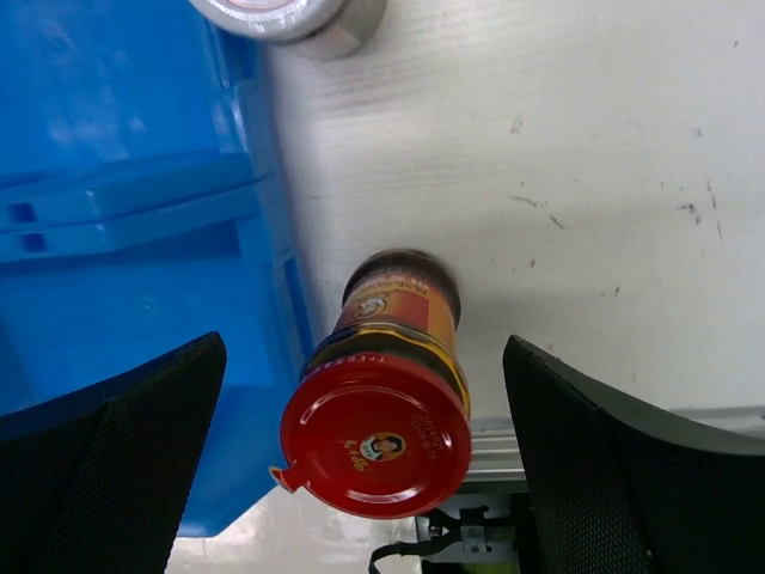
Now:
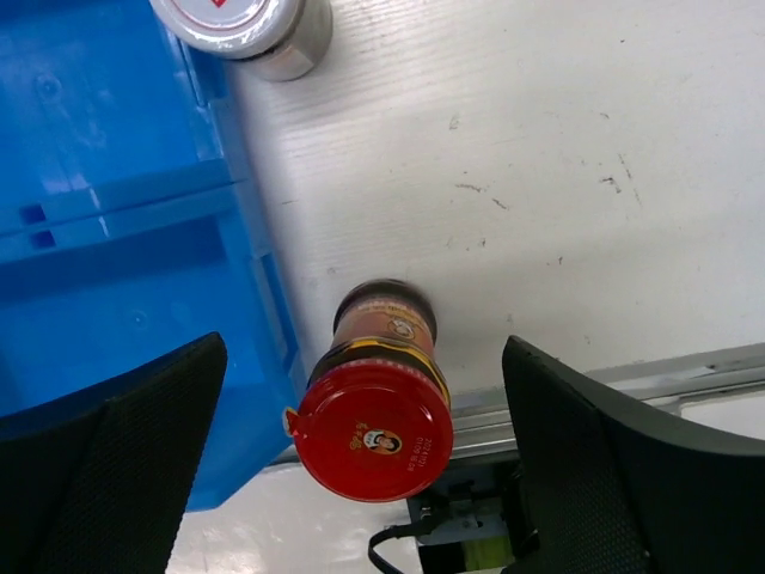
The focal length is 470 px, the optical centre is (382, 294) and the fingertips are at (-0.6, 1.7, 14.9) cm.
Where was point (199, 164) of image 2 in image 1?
[219, 157]
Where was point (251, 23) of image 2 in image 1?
[291, 4]
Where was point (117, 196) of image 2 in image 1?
[121, 199]
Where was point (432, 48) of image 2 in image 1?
[501, 34]
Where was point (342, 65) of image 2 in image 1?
[393, 45]
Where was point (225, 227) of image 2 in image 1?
[243, 231]
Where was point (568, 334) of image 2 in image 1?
[614, 370]
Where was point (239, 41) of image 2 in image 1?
[275, 23]
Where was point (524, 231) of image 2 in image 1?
[580, 255]
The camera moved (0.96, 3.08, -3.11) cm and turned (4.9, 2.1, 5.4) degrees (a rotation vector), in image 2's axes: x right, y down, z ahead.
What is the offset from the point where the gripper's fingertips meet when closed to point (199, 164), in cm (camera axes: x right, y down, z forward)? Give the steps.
Same point in image 1: (219, 157)
Lens distortion: small
Corrected for the turn = (219, 157) rotated by (-4.9, -2.1, -5.4) degrees = (193, 215)
Disparity in y = 215 - 164 = 51 px
Pixels from centre = 215 - 294 = -79 px
Depth = (focal length · move down - pixels from centre · move ahead) / disparity = (470 · 3.08 - (-79) · (-3.11)) / 51 = (1447.6 - 245.69) / 51 = 1201.91 / 51 = 23.6 cm
Right of the camera ≈ -9.3 cm
Down from the camera ≈ -6.5 cm
From the fingertips = (right, down, depth) - fingertips = (-9.3, -6.5, 23.6) - (-0.6, 1.7, 14.9) = (-8.7, -8.2, 8.7) cm
Between the fingers? no
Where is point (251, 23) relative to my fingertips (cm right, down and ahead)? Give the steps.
Same point in image 1: (291, 4)
Lens distortion: small
Corrected for the turn = (291, 4) rotated by (-4.9, -2.1, -5.4) degrees = (254, 65)
Disparity in y = 65 - 23 = 42 px
Pixels from centre = 65 - 294 = -229 px
Depth = (focal length · move down - pixels from centre · move ahead) / disparity = (470 · 3.08 - (-229) · (-3.11)) / 42 = (1447.6 - 712.19) / 42 = 735.41 / 42 = 17.5 cm
Right of the camera ≈ -5.0 cm
Down from the camera ≈ -10.2 cm
From the fingertips = (right, down, depth) - fingertips = (-5.0, -10.2, 17.5) - (-0.6, 1.7, 14.9) = (-4.4, -11.9, 2.6) cm
Between the fingers? no
